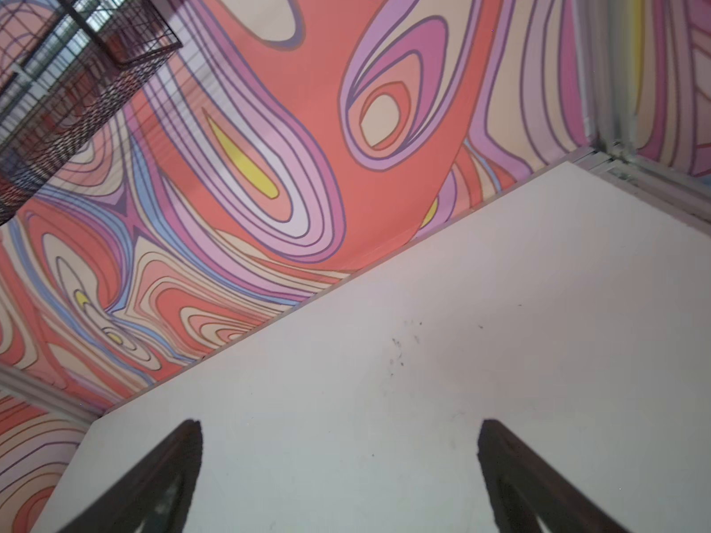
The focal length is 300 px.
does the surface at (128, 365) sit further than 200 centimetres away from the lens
no
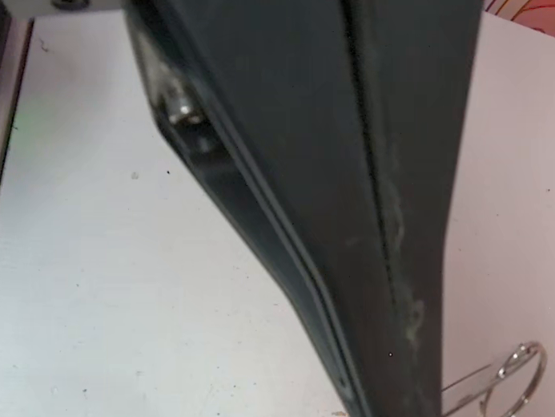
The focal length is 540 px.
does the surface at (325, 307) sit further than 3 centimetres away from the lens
yes
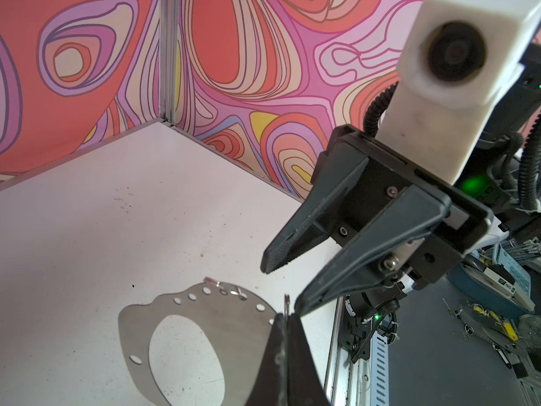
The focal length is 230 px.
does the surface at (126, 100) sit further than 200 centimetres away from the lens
no
